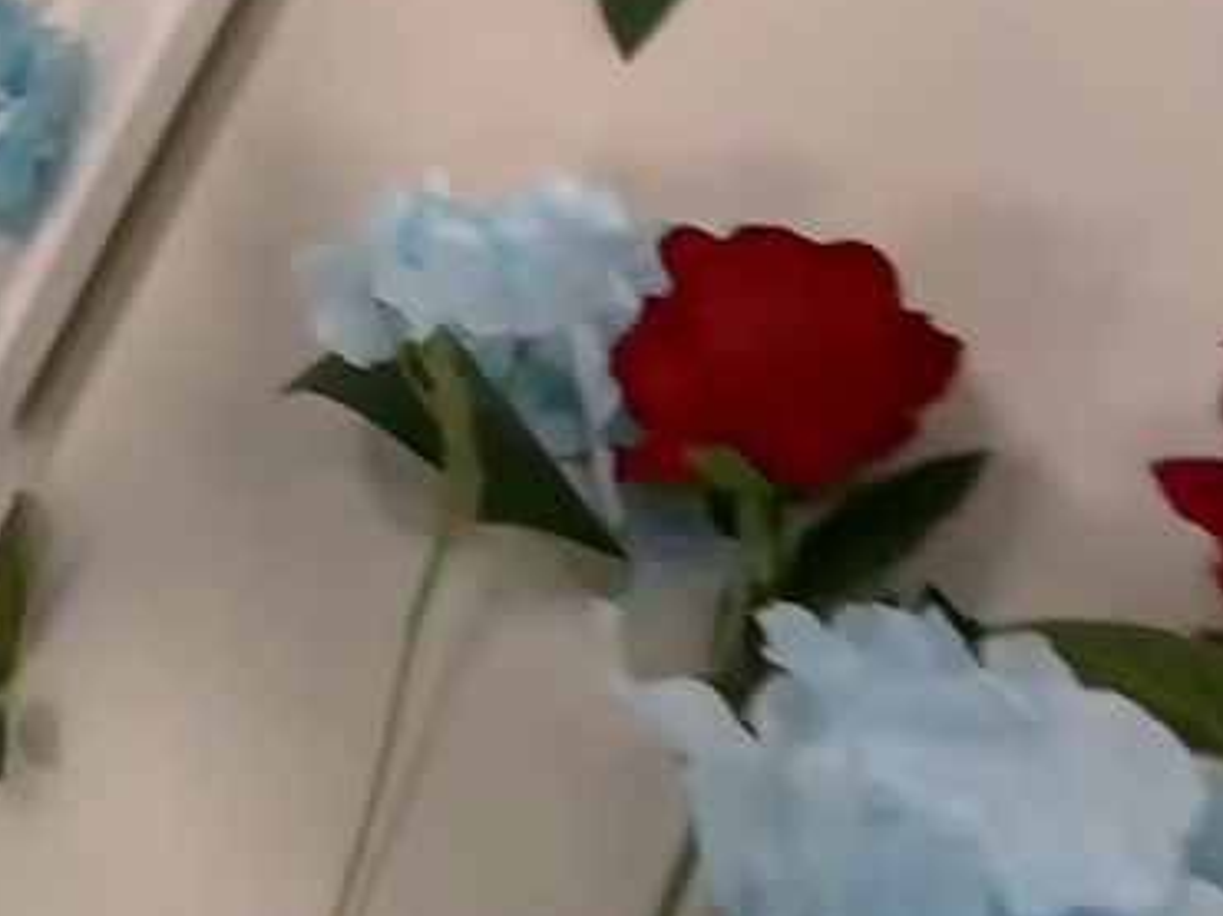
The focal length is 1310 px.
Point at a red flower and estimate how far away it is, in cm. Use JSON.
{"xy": [791, 358], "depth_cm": 30.4}
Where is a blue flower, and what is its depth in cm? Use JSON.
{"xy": [930, 881], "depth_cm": 20.4}
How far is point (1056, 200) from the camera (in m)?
0.34
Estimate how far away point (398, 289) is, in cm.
36.4
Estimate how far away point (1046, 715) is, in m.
0.22
